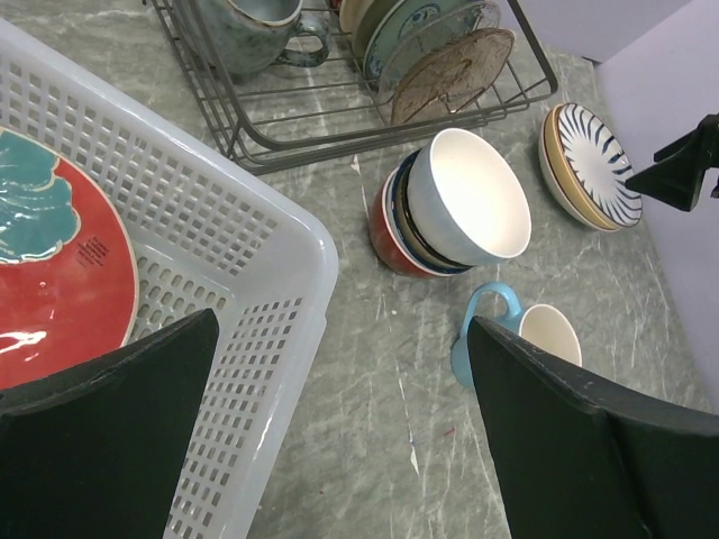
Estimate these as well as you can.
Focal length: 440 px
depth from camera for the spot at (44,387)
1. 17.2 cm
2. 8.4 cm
2. 8.4 cm
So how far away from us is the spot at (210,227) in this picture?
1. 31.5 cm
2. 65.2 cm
1. 31.5 cm
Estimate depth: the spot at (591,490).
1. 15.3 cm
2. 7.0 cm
2. 7.0 cm
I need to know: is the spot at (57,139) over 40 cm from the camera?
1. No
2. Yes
1. No
